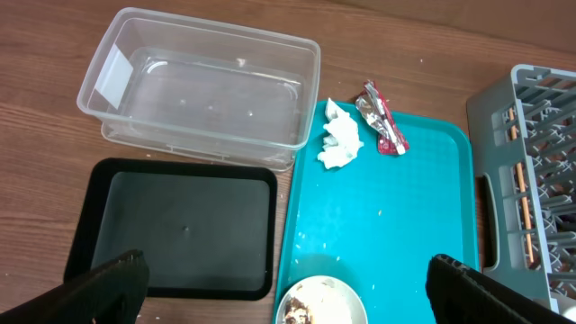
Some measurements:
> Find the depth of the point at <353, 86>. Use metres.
It's about 0.550m away.
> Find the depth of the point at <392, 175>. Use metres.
It's about 0.495m away.
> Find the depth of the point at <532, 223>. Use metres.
It's about 0.399m away.
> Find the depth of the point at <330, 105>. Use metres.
It's about 0.493m away.
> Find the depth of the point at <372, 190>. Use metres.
It's about 0.483m away.
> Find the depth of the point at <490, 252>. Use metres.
It's about 0.468m away.
